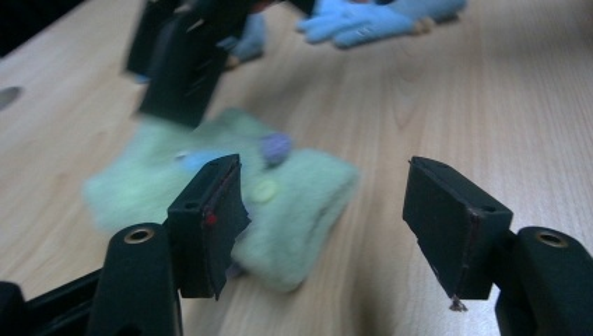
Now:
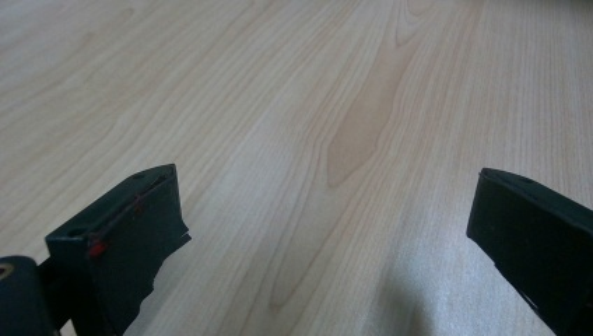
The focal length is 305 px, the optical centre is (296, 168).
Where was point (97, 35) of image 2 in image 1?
[69, 175]
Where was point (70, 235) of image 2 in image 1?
on the gripper
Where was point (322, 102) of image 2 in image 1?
[330, 231]
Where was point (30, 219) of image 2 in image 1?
out of view
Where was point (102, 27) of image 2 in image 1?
[74, 162]
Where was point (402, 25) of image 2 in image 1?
[398, 98]
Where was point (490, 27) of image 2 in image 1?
[498, 80]
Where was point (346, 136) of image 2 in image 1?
[369, 280]
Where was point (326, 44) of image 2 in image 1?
[319, 141]
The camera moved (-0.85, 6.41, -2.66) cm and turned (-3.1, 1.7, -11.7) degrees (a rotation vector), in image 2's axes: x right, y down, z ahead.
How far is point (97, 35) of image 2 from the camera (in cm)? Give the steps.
Same point in image 1: (69, 175)
Lens distortion: small
Without the rotation = (69, 175) rotated by (3.1, -1.7, 11.7) degrees = (59, 110)
Shift in y = 110 - 35 = 75 px
Pixels from centre = 110 - 168 = -58 px
Depth = (focal length × move down - pixels from centre × move ahead) / shift = (305 × 6.41 - (-58) × (-2.66)) / 75 = (1955.05 - 154.28) / 75 = 1800.77 / 75 = 24.0 cm
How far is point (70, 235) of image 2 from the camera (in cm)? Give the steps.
Same point in image 1: it moves with the camera, so can't triangulate
Depth by eye ≈ 5.5 cm
